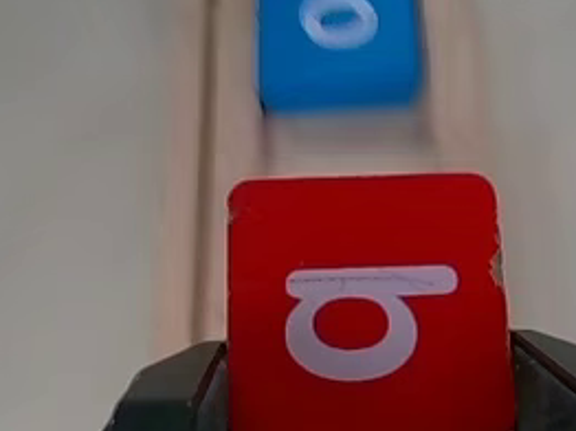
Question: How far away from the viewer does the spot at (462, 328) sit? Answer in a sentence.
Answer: The camera sees the spot at (462, 328) at a depth of 9.7 cm.

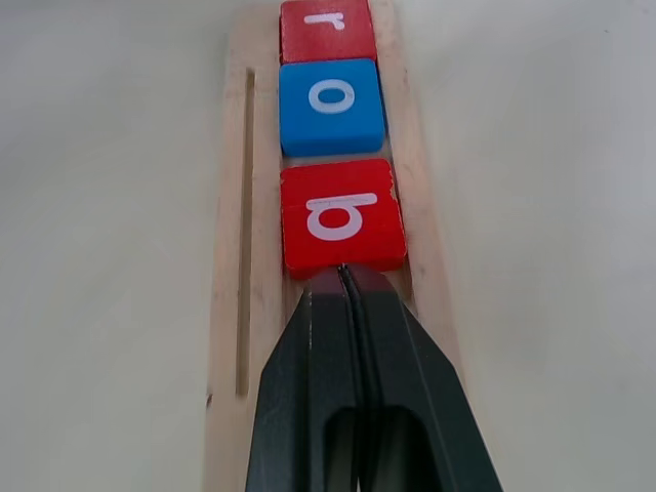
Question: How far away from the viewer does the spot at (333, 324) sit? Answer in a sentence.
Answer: The camera sees the spot at (333, 324) at a depth of 6.9 cm.

